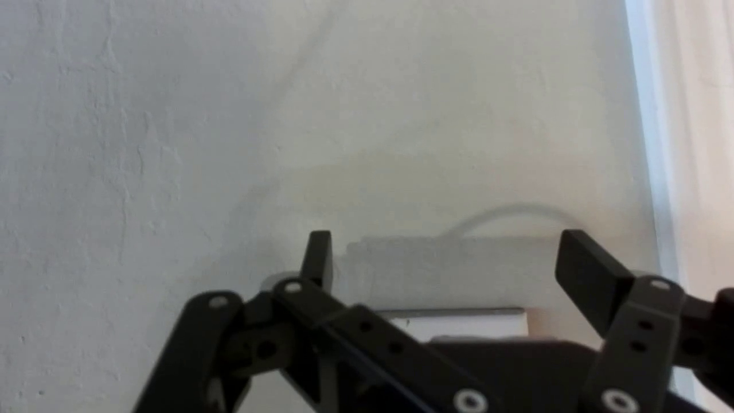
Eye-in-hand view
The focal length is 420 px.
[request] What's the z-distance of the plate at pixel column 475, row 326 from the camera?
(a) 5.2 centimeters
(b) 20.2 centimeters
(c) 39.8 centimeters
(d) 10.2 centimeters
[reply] (b) 20.2 centimeters
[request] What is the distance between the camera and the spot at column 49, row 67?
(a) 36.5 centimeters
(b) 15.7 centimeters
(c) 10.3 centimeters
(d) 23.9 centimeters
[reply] (d) 23.9 centimeters
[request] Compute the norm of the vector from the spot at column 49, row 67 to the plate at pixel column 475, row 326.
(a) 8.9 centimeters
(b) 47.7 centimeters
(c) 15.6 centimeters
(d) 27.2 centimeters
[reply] (d) 27.2 centimeters
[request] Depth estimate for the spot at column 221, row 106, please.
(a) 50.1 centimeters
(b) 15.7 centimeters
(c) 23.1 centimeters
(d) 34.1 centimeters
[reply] (c) 23.1 centimeters
